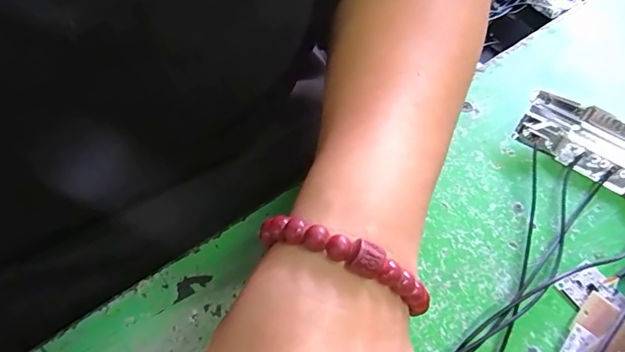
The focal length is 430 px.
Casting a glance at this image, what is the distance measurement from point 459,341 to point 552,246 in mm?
73

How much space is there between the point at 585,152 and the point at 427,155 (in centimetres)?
12.9

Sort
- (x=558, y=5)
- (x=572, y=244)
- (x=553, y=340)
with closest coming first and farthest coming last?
(x=553, y=340) < (x=572, y=244) < (x=558, y=5)

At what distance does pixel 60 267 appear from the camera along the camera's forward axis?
0.240 m

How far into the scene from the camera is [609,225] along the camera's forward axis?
22.9cm

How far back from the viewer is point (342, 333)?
0.126 meters

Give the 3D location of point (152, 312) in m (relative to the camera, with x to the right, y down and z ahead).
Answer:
(-0.075, 0.065, 0.209)

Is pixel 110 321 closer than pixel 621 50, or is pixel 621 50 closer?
pixel 110 321

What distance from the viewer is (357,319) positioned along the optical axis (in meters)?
0.129

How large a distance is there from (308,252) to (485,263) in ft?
0.410

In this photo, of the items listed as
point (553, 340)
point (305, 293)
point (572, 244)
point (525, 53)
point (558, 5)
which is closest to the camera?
point (305, 293)

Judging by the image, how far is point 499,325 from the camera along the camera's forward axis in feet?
0.626

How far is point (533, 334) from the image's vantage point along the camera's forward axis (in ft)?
0.649

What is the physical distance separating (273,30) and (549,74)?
21.6 centimetres

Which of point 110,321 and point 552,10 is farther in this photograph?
point 552,10

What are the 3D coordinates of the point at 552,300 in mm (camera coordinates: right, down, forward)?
(118, 61, 207)

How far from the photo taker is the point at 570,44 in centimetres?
31.4

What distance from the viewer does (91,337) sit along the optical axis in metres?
0.203

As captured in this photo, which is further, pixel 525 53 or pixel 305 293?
pixel 525 53

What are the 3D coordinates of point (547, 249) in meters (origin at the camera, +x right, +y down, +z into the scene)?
(0.123, 0.038, 0.221)

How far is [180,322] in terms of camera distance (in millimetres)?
206

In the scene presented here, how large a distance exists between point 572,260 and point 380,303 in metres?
0.139
